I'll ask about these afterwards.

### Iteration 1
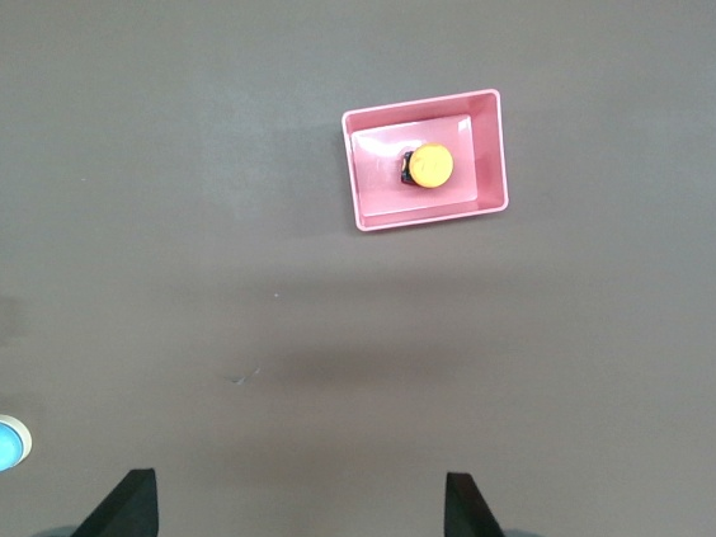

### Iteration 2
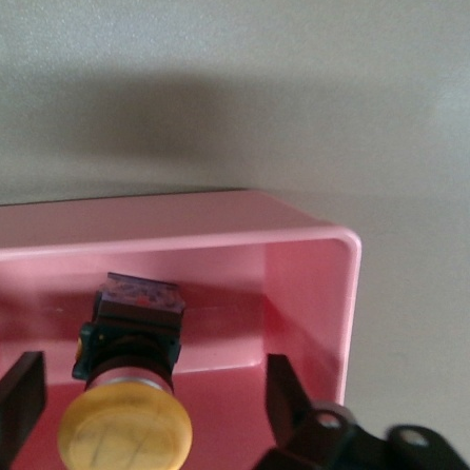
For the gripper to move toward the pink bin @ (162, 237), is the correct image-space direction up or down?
up
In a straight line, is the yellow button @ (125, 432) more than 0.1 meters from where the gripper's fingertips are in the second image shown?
no
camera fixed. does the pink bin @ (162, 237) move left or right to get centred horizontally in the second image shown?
right
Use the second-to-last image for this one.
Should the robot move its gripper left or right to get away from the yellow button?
left
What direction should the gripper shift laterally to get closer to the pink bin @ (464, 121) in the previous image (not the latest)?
right
